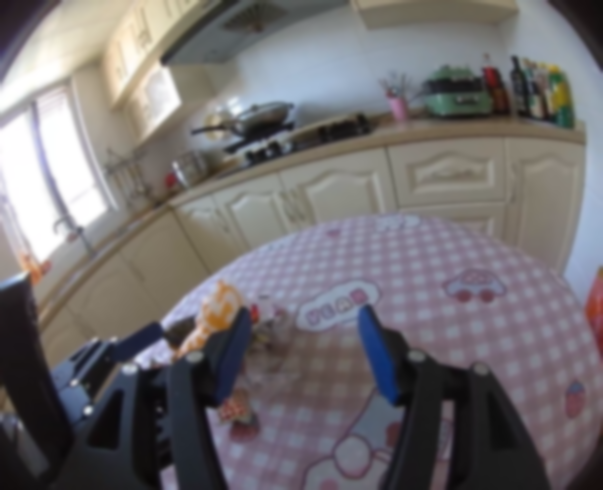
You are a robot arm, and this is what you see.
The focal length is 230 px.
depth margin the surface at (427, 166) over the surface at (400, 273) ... 0.37m
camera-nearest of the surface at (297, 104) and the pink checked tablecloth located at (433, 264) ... the pink checked tablecloth located at (433, 264)
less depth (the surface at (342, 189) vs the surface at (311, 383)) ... the surface at (311, 383)
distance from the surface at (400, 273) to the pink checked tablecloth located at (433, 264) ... 0.04m
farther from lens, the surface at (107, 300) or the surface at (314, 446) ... the surface at (107, 300)
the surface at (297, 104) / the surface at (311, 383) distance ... 1.38m
